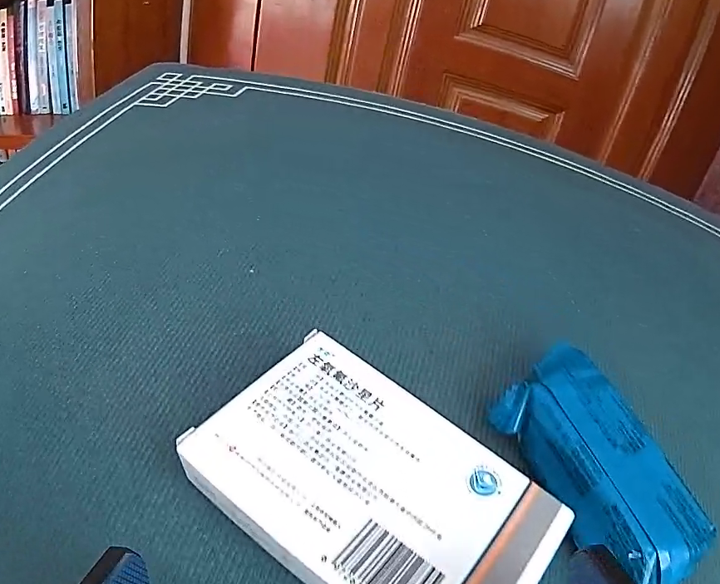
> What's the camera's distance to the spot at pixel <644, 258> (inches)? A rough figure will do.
It's roughly 11 inches from the lens.
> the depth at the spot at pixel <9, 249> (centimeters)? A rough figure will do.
Its depth is about 21 centimeters.
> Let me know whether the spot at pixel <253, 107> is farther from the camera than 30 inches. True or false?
False.
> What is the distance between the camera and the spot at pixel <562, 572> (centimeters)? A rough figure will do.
Close to 14 centimeters.
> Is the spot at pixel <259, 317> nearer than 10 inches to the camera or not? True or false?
True.
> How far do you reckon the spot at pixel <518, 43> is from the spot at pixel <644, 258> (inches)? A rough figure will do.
20 inches or so.
